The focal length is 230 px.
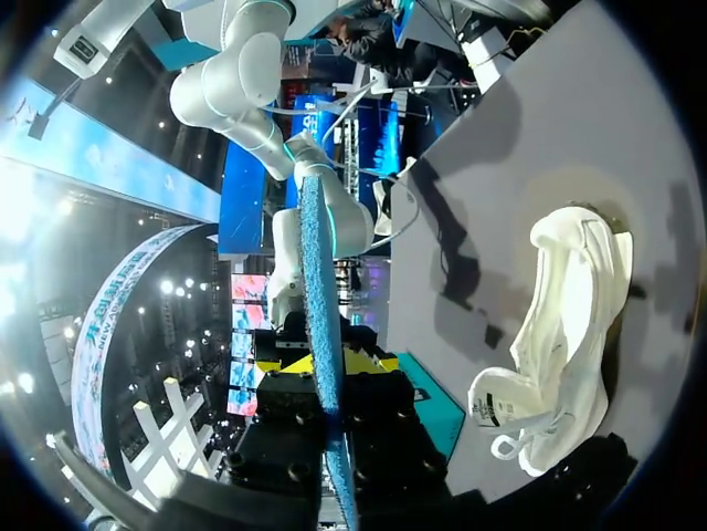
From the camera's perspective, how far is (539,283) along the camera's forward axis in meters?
0.155

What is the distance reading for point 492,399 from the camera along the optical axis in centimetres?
13.8

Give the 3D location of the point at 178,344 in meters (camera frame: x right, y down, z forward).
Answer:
(-4.021, 1.917, 4.334)

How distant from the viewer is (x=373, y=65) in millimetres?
1022

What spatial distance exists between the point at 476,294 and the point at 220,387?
7627mm

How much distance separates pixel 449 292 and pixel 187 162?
6.241m

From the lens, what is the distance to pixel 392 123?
2152mm

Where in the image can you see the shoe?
[563,333]

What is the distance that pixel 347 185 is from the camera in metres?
2.367

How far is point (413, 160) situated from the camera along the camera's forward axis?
1.405 m

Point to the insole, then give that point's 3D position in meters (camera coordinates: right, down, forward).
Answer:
[318,333], at (-0.008, 0.021, 0.068)

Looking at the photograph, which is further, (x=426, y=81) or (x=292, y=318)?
(x=426, y=81)

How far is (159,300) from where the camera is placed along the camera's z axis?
3.795 metres

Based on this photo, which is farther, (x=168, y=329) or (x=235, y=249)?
(x=168, y=329)

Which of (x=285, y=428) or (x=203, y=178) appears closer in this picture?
(x=285, y=428)

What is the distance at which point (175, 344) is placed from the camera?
420.1 cm

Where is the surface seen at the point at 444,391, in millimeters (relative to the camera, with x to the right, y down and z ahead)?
(229, 292, 450)

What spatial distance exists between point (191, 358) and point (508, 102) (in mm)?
6805

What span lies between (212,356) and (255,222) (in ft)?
18.893
